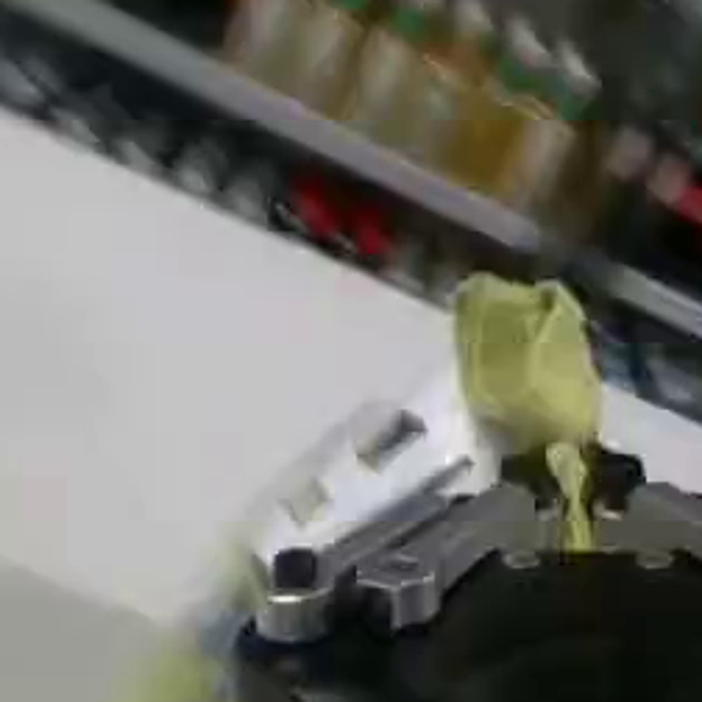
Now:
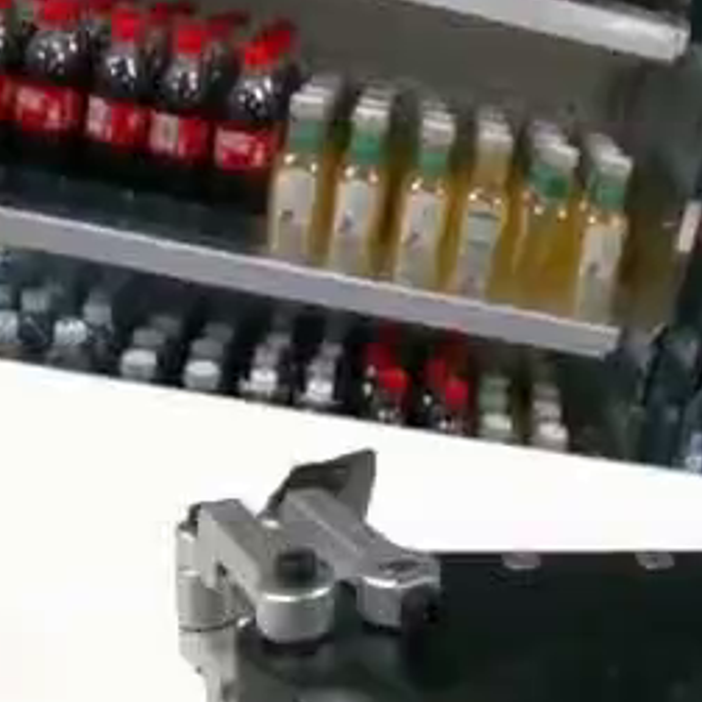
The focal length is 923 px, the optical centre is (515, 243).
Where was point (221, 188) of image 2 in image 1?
out of view
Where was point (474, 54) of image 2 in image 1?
out of view
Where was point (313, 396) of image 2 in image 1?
[237, 211]
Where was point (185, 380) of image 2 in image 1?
[117, 162]
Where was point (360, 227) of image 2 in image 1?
[323, 64]
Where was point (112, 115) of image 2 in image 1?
out of view
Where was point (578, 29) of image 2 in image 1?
out of view
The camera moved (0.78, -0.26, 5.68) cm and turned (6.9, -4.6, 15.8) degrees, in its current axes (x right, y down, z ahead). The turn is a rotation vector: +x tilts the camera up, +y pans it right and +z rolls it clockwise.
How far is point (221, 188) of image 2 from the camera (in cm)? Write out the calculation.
Same point in image 1: out of view, so can't triangulate
Estimated depth ≈ 104.2 cm
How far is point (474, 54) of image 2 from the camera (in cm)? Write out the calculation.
Same point in image 1: out of view, so can't triangulate
Estimated depth ≈ 131.6 cm
